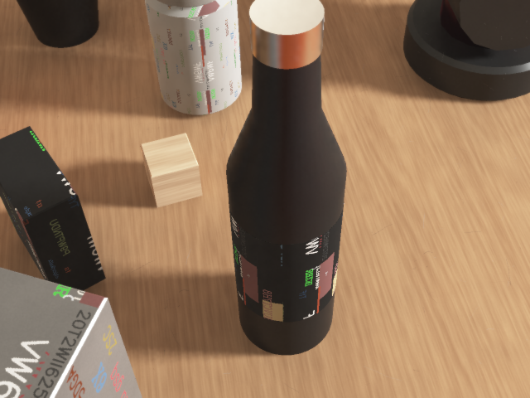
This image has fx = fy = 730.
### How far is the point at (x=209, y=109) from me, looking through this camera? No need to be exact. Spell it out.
Fifty-eight centimetres

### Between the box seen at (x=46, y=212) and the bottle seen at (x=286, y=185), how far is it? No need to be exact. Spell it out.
Sixteen centimetres

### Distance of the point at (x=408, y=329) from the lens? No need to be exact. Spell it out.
Forty-six centimetres

